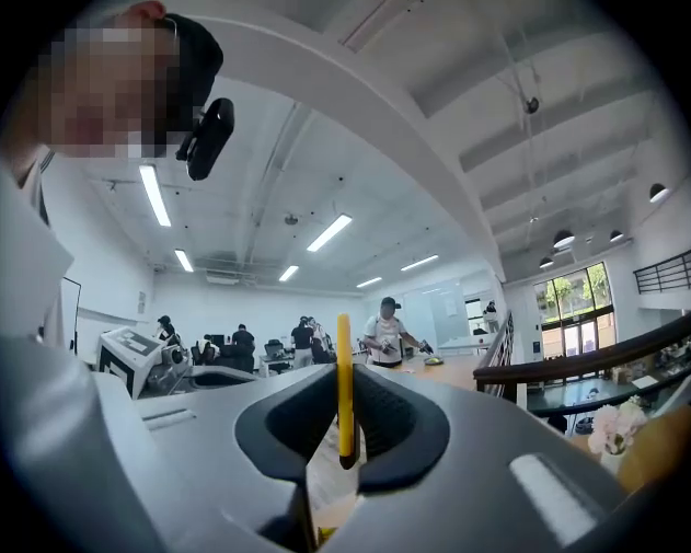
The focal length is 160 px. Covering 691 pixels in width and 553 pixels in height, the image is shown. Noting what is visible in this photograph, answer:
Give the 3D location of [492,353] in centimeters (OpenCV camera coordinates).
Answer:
(97.5, 50.3, 82.5)

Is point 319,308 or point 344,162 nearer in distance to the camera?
point 344,162

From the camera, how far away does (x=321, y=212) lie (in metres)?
3.412

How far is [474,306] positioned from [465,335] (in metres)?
2.920

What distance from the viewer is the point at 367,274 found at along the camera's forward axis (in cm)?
700.4

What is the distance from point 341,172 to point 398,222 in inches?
83.89

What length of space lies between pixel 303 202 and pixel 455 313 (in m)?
5.055

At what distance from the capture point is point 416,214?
3709 millimetres

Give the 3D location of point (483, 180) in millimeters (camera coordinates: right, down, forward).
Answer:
(2797, -1983, 2538)

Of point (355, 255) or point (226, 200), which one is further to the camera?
point (355, 255)

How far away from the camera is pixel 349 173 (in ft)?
8.208

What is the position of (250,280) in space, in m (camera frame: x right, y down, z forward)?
(-2.976, 0.126, 4.788)

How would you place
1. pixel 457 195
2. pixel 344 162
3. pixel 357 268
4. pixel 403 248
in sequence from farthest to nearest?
pixel 357 268 > pixel 403 248 > pixel 344 162 > pixel 457 195

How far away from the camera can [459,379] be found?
3.455ft

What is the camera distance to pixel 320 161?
7.271 feet

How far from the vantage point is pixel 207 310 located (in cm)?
415.6

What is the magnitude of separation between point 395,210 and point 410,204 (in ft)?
1.157

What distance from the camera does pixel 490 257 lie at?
2554mm

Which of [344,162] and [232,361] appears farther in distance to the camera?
[344,162]

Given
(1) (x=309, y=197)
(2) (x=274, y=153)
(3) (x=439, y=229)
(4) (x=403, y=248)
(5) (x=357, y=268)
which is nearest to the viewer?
(2) (x=274, y=153)

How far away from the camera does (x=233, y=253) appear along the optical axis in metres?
4.116

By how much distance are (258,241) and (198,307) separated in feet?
9.309

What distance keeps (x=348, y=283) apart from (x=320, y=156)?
5159 millimetres
